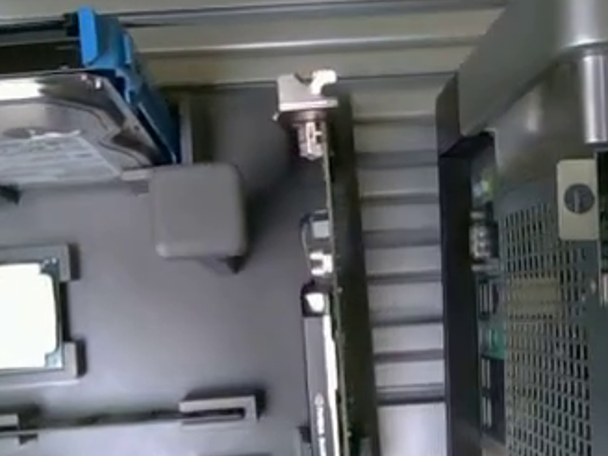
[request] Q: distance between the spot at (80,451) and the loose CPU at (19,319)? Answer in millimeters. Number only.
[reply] 71
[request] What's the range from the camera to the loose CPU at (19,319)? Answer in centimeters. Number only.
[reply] 34.1
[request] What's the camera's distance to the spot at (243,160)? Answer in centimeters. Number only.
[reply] 36.8
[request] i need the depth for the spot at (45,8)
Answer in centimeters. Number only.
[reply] 38.0
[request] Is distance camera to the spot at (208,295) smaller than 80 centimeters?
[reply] yes
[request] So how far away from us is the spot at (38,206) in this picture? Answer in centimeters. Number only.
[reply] 36.1
